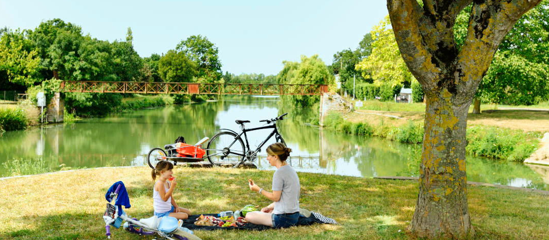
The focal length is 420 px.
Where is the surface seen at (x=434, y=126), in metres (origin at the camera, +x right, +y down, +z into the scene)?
(1.60, 0.06, 4.19)

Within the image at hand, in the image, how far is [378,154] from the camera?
57.1ft

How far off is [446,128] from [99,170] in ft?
22.9

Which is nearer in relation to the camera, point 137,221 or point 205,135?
point 137,221

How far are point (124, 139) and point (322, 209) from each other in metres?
17.7

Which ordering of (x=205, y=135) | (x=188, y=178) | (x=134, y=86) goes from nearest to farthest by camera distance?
1. (x=188, y=178)
2. (x=205, y=135)
3. (x=134, y=86)

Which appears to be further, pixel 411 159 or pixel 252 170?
pixel 411 159

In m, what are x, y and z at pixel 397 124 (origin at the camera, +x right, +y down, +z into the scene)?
(6.93, 0.23, 23.59)

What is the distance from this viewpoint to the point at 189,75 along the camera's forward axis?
6529 centimetres

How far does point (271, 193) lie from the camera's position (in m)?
4.63

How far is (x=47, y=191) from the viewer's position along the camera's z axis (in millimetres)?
6489

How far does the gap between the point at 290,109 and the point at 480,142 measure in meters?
35.0

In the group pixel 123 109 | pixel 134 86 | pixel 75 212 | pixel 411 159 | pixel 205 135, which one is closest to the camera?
pixel 75 212

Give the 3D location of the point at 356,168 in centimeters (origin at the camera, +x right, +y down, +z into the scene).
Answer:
(271, 161, 1386)

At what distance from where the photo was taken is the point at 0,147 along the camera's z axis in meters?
18.0

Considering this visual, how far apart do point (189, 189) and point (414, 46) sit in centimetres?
428

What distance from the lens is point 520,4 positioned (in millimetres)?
3897

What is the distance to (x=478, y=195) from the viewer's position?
686 cm

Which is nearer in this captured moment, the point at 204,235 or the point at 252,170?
the point at 204,235

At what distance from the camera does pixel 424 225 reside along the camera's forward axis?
432 centimetres

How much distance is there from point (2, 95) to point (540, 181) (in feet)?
115

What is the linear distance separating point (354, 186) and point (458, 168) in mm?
3421

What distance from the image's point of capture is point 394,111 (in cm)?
3017
